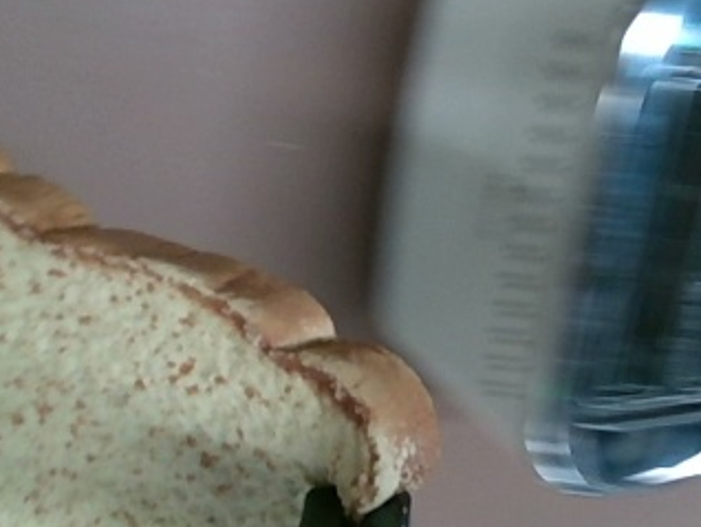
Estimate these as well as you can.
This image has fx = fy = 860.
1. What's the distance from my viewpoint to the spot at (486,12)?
Around 16.0in.
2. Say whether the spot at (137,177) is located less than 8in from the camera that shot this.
No.
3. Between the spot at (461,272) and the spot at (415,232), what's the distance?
Around 2.0in.
